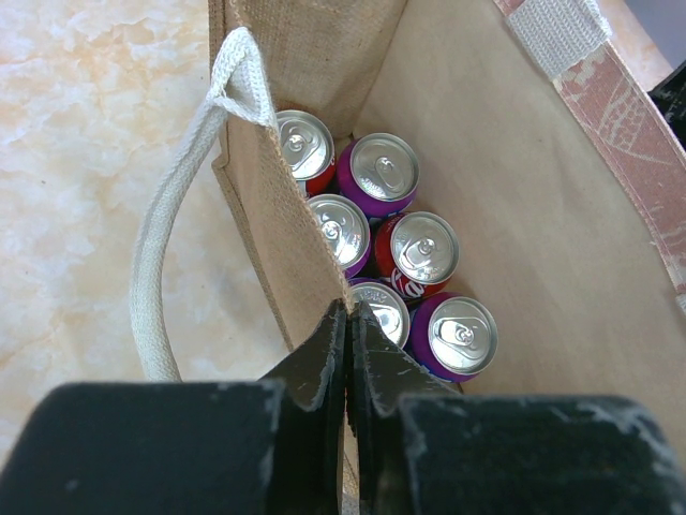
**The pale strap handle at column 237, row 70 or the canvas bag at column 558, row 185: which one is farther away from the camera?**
the canvas bag

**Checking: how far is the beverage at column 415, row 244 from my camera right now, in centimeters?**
29.3 cm

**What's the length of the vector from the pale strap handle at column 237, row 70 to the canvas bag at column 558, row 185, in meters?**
0.182 m

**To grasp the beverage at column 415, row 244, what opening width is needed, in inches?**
2.4 in

